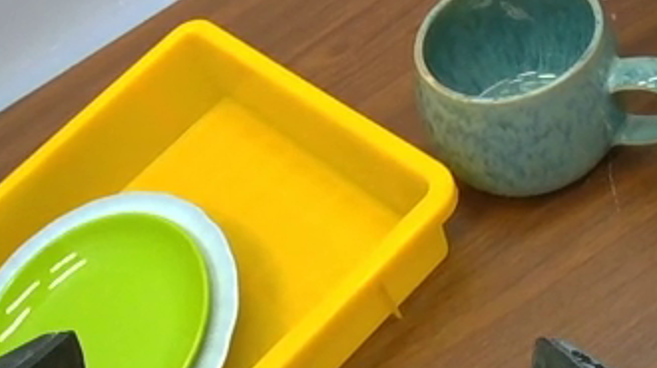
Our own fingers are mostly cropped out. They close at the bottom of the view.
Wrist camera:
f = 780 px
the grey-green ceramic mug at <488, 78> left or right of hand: right
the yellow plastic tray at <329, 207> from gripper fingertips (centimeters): 31.7
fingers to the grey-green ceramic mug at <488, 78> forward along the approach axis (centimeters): 27.4
